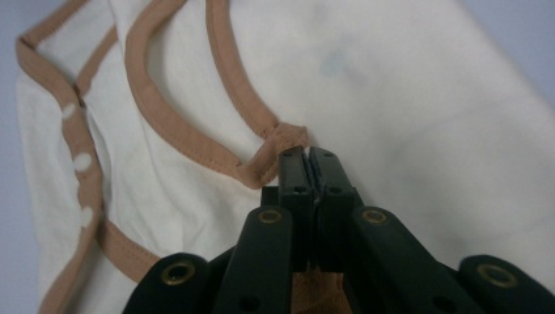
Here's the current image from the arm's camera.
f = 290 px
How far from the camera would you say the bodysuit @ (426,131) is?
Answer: 12.3 cm.
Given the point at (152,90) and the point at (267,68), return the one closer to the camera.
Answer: The point at (152,90).
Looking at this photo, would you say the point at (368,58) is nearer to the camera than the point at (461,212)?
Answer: No.
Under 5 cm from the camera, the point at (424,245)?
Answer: No.
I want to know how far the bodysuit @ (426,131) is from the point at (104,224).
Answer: 14.6 cm.
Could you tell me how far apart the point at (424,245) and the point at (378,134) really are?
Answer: 4.8 cm.
